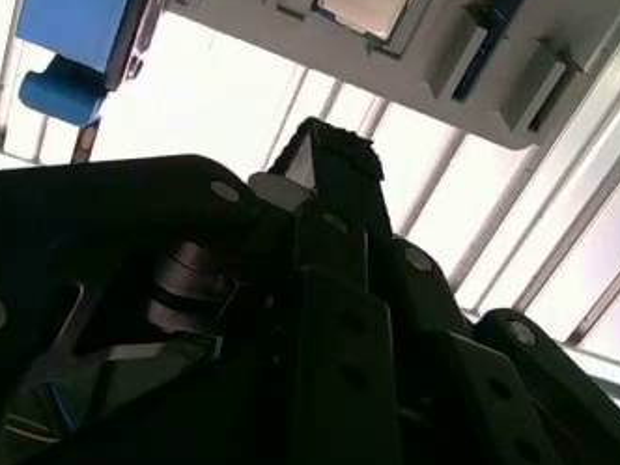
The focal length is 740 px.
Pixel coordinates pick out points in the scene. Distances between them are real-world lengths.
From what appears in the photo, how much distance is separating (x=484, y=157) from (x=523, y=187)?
0.089 ft

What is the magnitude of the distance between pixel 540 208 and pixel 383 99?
99 mm

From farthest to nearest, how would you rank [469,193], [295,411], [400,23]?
[469,193] → [400,23] → [295,411]

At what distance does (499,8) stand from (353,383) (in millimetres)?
242

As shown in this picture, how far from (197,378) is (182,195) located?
32 mm

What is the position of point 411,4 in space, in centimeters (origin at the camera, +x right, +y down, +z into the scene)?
(4.0, -9.1, 29.5)

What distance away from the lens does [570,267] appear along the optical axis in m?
0.389

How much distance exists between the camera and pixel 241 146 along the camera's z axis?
34.9cm

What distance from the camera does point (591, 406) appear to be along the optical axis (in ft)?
0.358

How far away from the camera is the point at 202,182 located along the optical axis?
0.112 metres

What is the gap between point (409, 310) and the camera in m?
0.114

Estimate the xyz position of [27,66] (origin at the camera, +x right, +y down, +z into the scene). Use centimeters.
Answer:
(-12.7, -7.5, 32.7)

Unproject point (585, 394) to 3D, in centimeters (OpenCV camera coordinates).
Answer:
(4.1, 2.4, 11.2)

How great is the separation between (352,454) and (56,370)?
0.134 ft

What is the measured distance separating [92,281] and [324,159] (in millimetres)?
65

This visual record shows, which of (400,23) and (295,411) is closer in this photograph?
(295,411)

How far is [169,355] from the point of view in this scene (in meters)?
0.107

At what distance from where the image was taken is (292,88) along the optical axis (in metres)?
0.333

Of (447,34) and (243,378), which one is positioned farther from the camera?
(447,34)

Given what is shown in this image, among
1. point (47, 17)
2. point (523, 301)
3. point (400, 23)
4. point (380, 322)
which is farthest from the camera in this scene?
point (523, 301)

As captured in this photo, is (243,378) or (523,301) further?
(523,301)

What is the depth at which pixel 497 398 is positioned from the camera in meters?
0.094

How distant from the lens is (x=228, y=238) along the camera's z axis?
108 mm
